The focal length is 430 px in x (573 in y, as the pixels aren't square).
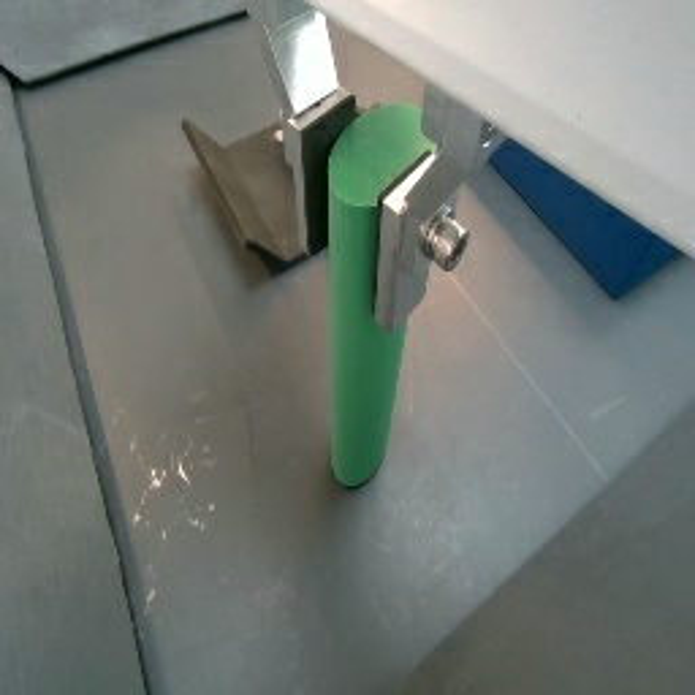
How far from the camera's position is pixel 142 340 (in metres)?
0.288

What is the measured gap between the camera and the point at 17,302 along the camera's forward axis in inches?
10.55

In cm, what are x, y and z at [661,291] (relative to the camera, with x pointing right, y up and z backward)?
(23.6, 3.1, -30.7)

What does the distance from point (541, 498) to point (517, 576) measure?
4.2 cm

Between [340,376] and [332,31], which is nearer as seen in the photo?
[340,376]

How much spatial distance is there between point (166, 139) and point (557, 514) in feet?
1.252

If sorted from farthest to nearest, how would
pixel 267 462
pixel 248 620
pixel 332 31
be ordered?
pixel 332 31 > pixel 267 462 > pixel 248 620

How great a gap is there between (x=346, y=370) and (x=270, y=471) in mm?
98

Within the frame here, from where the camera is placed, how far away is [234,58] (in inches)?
17.47

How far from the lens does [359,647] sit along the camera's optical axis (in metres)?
0.209

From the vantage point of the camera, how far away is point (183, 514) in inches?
9.36

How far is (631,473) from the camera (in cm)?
23.7

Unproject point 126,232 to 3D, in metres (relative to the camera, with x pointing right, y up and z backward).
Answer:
(-0.169, 0.069, -0.334)

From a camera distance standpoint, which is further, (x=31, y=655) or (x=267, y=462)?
(x=267, y=462)

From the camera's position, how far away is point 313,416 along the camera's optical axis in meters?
0.264

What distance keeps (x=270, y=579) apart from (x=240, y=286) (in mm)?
156

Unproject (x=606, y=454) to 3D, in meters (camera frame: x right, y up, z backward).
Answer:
(0.161, -0.049, -0.253)

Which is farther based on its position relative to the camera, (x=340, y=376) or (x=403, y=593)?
(x=403, y=593)

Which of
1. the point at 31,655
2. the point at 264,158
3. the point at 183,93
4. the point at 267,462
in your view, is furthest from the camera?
the point at 183,93

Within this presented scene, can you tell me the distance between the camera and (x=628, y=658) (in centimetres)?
16.1

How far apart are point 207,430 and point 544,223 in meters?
0.281

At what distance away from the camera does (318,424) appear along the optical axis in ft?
0.859

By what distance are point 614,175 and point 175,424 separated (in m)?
0.251
